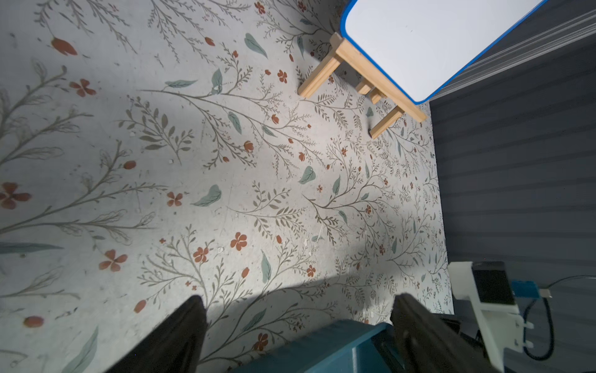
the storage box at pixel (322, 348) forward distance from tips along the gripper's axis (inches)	2.0
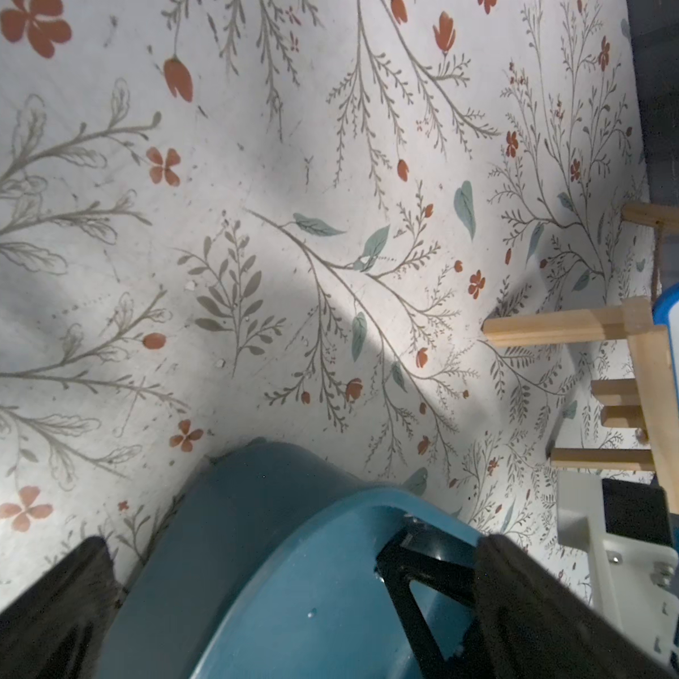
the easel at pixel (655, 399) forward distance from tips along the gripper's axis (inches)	4.3
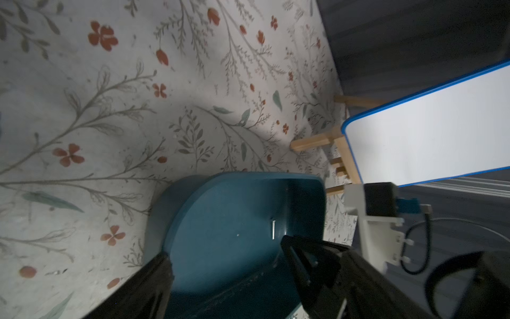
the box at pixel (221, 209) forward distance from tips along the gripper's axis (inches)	4.0
